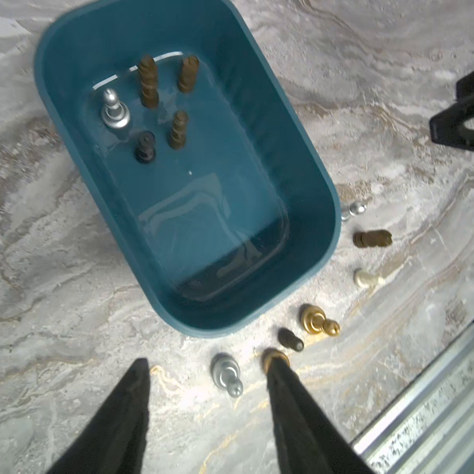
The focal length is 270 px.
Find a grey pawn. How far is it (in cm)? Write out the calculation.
Position in the image: (226, 371)
Endpoints: (222, 354), (230, 395)
Apparent size = √((230 - 222)² + (395 - 354)²) = 42 px
True size ≈ 3.6 cm
Distance = focal length × true size / apparent size = 270 × 3.6 / 42 = 23.1 cm
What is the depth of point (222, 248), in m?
0.251
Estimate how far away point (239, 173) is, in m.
0.263
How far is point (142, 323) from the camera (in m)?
0.233
